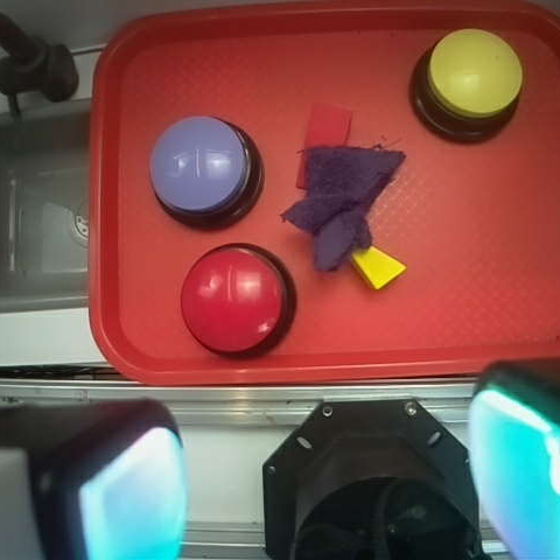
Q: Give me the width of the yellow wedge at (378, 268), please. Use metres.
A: Approximately 0.023 m.
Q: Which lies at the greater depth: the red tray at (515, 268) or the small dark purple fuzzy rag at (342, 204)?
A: The red tray.
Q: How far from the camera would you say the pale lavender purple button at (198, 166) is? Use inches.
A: Approximately 10.7 in.
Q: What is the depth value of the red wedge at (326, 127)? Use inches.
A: Approximately 11.3 in.
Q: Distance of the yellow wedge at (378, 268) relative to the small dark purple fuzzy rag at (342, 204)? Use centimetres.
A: Approximately 5.1 cm.
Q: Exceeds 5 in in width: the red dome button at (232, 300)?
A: No.
